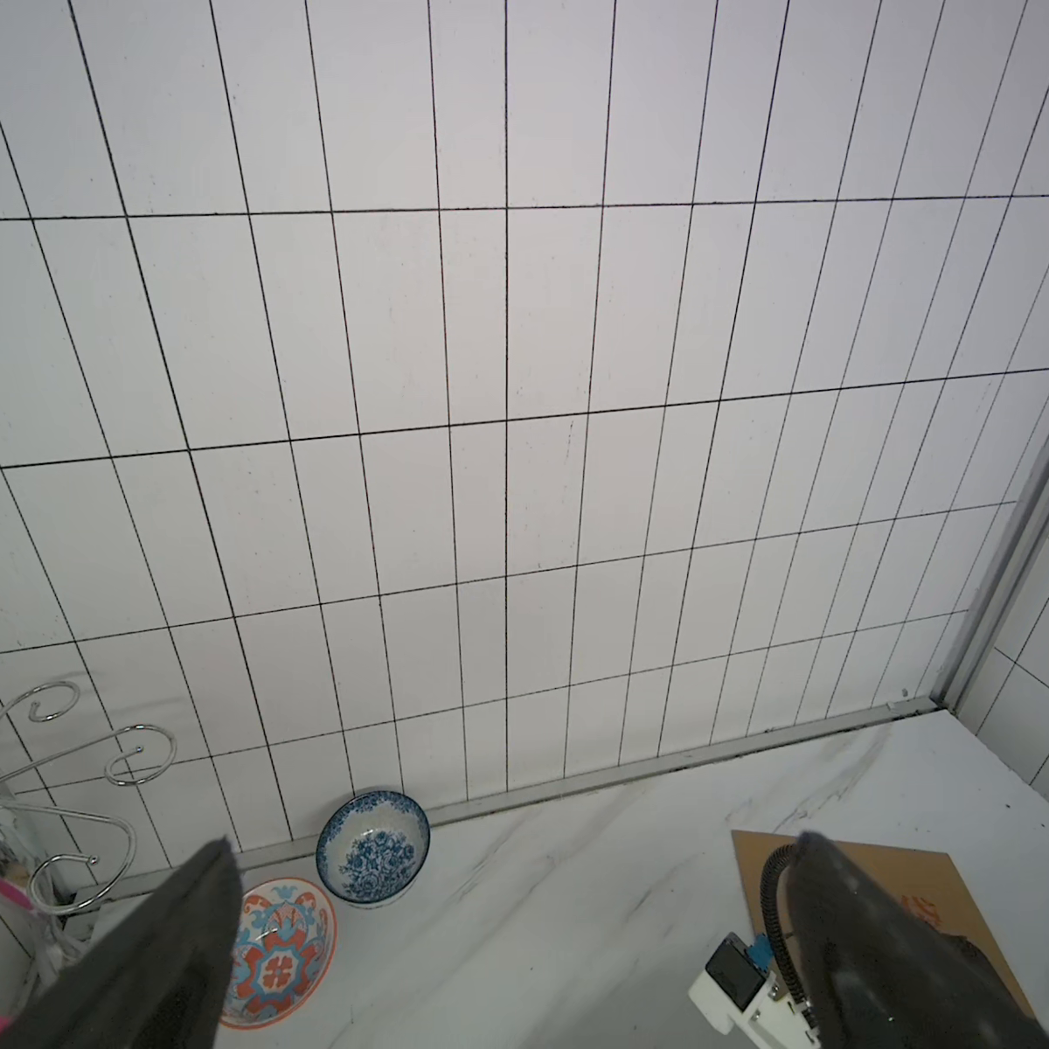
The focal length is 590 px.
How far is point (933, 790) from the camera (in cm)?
72.7
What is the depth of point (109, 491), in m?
0.466
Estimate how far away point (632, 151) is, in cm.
44.1
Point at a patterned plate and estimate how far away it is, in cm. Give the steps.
Position in the image: (376, 836)
Edges: (330, 819), (416, 874)
Size in pixels = √((416 − 330)² + (874 − 819)²) = 102 px
True size ≈ 10.8 cm
Distance = focal length × true size / size in pixels = 590 × 10.8 / 102 = 62.5 cm
